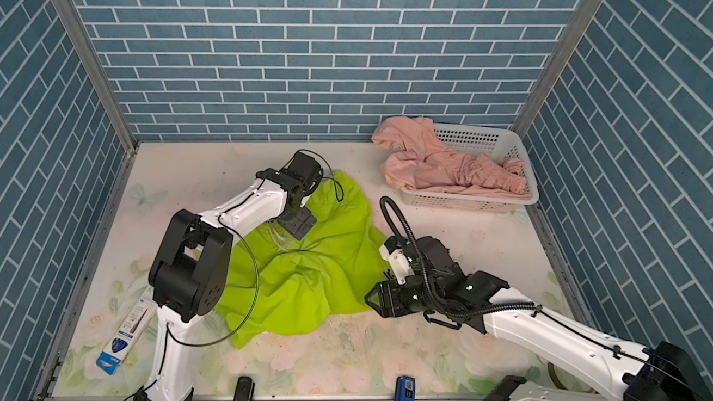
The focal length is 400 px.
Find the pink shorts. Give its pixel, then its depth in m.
(412, 157), 1.102 m
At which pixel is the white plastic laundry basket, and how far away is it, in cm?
(503, 143), 114.9 cm
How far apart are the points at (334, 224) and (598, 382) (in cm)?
65.7
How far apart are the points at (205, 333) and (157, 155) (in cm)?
60.0
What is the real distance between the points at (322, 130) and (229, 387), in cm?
75.6
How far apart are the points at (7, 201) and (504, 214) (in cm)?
114.1
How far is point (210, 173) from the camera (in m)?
1.174
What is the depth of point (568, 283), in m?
1.001
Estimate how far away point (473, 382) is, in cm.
80.9
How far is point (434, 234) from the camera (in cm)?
104.1
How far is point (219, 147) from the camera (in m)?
1.249
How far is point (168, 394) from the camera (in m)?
0.625
